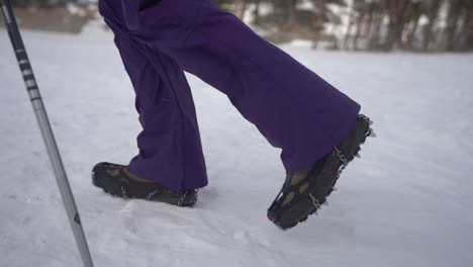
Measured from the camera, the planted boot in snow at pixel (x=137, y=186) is 120.6 cm away.
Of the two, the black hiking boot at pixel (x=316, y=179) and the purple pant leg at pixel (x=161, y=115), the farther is the purple pant leg.
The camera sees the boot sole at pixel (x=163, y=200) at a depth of 119.5 cm.
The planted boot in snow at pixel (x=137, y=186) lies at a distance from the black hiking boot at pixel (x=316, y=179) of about 46.7 cm.
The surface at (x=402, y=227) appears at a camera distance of 113.6 cm.
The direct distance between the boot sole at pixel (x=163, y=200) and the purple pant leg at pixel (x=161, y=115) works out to 21.3 cm.
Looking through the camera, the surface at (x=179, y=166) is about 117.8 cm away.
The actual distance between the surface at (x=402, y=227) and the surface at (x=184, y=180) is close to 53.9 cm.
